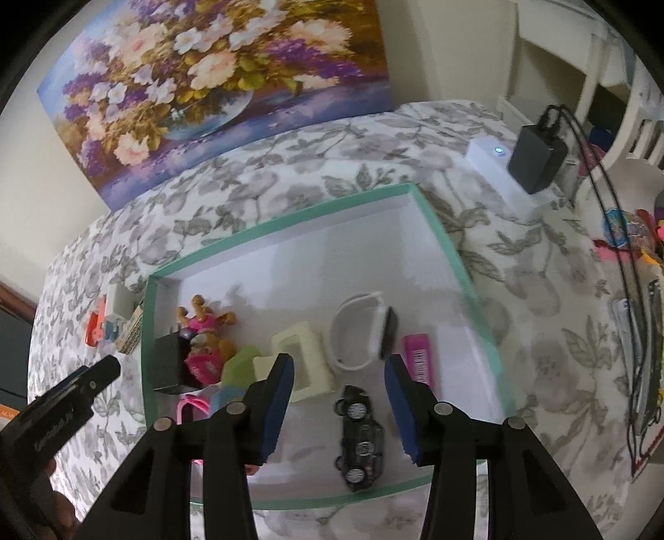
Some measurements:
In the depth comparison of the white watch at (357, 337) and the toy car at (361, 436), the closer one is the toy car.
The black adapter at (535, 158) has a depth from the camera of 158 mm.
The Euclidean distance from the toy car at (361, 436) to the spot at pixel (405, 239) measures 168 mm.
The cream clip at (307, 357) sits 166 mm from the camera.
